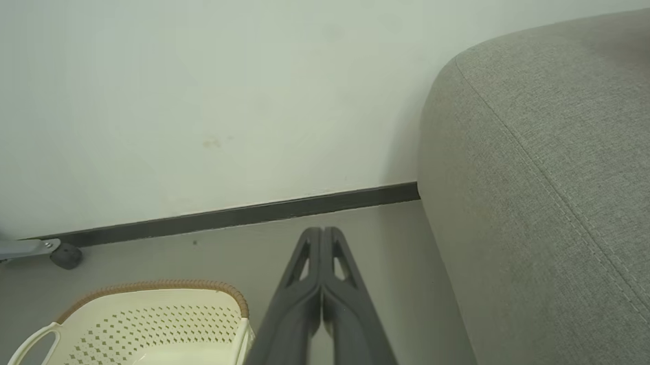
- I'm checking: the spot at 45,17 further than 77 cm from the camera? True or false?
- false
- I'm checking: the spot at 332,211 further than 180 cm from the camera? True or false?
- false
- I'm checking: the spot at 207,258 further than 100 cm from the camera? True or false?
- false
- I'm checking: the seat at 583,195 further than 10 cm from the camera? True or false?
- true
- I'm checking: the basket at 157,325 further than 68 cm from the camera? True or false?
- false
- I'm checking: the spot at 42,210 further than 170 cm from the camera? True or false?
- false
